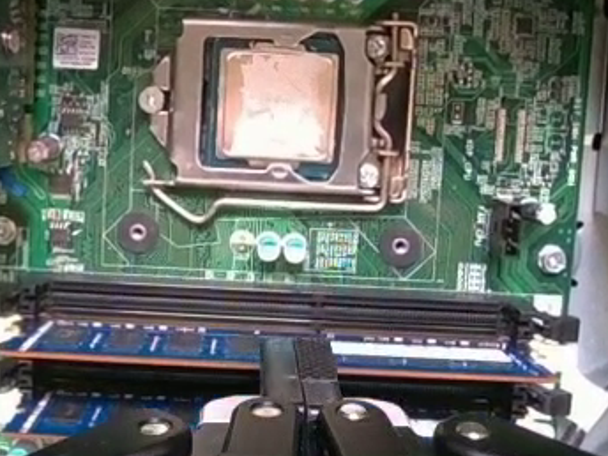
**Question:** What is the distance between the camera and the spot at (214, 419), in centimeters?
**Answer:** Somewhere near 13.0 centimeters.

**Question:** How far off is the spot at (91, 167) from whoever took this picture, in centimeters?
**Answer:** Roughly 19.2 centimeters.

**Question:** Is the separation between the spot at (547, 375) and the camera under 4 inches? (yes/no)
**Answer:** no

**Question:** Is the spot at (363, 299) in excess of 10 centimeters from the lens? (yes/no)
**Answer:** yes

